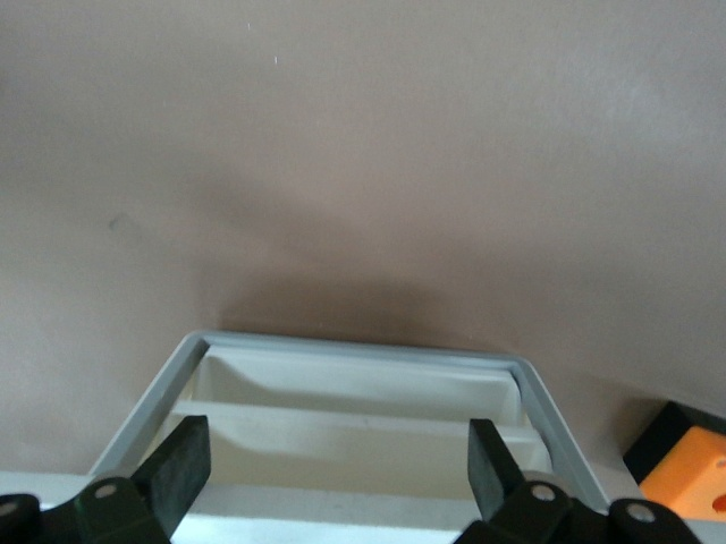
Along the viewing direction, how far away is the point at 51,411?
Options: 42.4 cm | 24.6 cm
42.4 cm
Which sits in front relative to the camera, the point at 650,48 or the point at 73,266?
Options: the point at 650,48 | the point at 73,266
the point at 650,48
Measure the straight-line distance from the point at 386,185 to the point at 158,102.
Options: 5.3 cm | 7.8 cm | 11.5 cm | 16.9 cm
16.9 cm
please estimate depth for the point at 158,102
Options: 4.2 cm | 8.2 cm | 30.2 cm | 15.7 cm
30.2 cm
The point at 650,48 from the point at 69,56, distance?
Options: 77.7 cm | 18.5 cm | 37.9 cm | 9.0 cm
37.9 cm
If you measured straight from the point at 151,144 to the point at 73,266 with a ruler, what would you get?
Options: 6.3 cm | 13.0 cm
13.0 cm
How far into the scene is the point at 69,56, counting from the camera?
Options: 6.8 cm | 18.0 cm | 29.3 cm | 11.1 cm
29.3 cm
